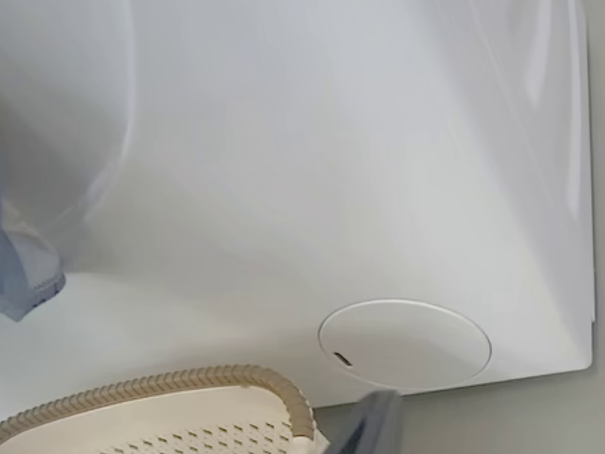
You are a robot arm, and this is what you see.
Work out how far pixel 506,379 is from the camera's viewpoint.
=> 16.8 in.
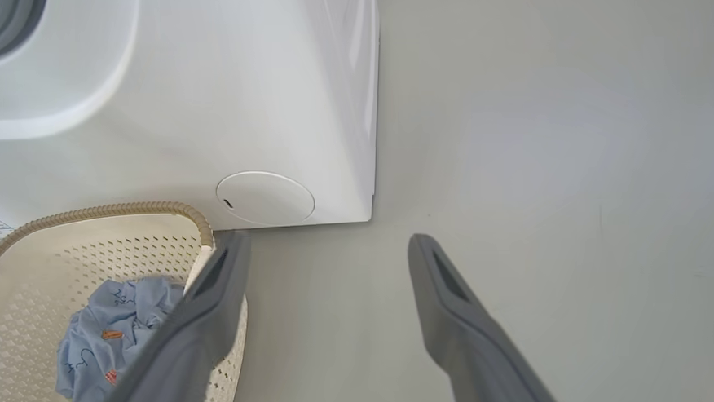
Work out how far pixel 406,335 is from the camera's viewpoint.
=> 15.7 in.
